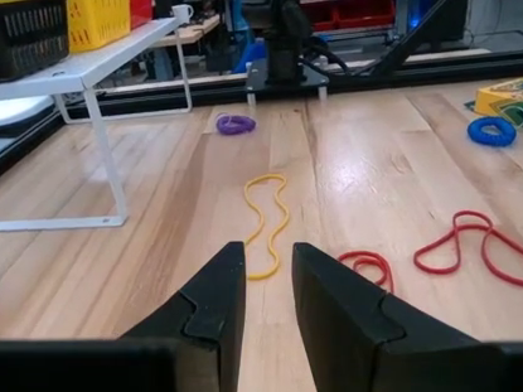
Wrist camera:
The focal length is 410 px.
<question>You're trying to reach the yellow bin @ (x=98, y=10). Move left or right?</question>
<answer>Left</answer>
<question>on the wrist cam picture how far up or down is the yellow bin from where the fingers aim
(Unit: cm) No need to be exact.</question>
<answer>Up by 9 cm</answer>
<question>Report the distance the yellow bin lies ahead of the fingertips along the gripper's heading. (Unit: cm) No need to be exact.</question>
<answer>33 cm</answer>
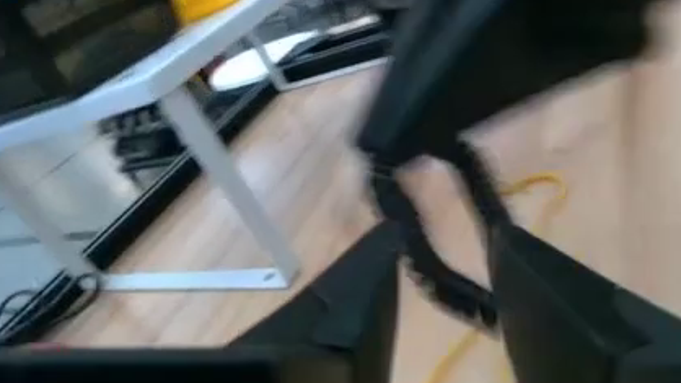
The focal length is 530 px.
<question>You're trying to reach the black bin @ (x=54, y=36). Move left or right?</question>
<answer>Left</answer>
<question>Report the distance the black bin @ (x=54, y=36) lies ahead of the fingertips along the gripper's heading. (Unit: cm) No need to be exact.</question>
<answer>16 cm</answer>
